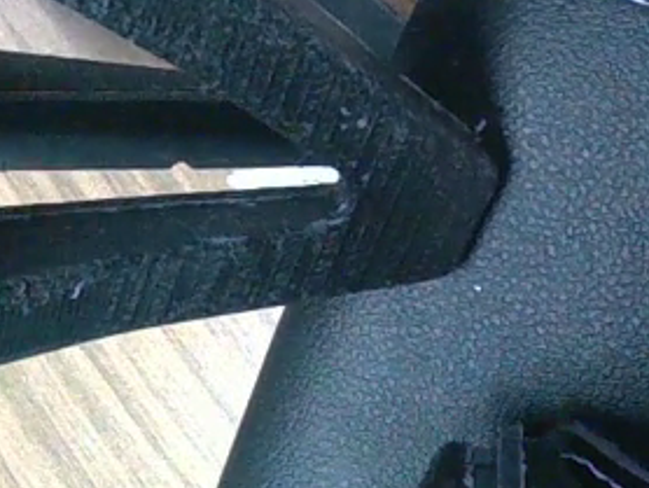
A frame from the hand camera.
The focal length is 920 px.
[request] Looking at this photo, is the spot at pixel <45, 150> or the spot at pixel <503, 405> farther from where the picture was taken?
[reply] The spot at pixel <45, 150>.
[request] In this picture, how far from the camera is the spot at pixel <349, 50> (cm)?
[reply] ~8.1 centimetres.
[request] Which is nearer to the camera, would you say: the spot at pixel <36, 318> or the spot at pixel <313, 419>?
[reply] The spot at pixel <36, 318>.
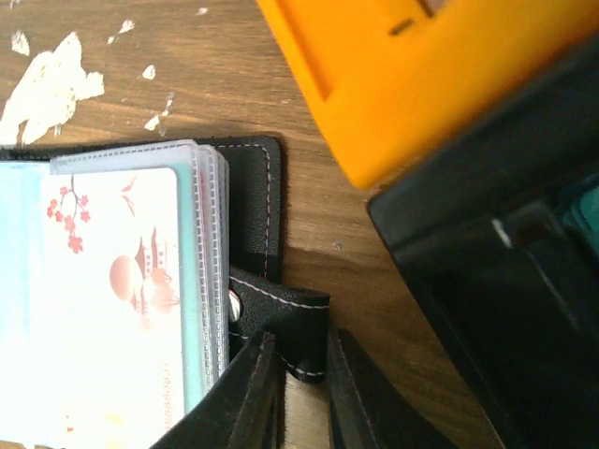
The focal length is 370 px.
[request] Looking at this photo, is the spot at pixel <337, 219> or the spot at pixel <429, 64> farther from where the picture was taken?
[reply] The spot at pixel <337, 219>.
[request] In this picture, how far from the camera is the spot at pixel <372, 373> (cm)?
[reply] ~6.9 centimetres.
